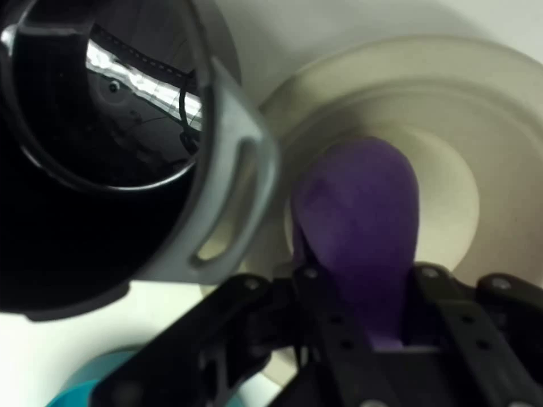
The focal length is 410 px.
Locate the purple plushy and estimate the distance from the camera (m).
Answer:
(360, 198), 0.136 m

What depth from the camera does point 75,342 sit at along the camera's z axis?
22.1cm

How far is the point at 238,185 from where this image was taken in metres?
0.11

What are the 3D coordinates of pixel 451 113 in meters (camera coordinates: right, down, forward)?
(0.068, -0.034, 0.158)

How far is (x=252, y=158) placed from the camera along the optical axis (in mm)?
107

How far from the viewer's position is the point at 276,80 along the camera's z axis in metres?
0.17

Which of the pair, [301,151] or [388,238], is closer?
[388,238]

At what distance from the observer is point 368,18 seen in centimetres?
16.5

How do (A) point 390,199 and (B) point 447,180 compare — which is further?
(B) point 447,180

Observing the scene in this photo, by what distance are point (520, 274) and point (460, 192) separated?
42 mm

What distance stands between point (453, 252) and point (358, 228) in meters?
0.08

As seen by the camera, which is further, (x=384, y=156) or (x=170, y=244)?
(x=384, y=156)

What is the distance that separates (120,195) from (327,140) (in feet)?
0.30

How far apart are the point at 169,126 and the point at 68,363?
147mm

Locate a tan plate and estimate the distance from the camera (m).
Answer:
(541, 135), 0.150 m

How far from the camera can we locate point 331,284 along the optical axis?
0.410 ft

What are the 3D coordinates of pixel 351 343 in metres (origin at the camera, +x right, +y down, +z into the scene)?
(0.017, 0.030, 0.090)

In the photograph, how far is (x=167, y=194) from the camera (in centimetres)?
18.0

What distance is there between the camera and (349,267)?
5.32 inches
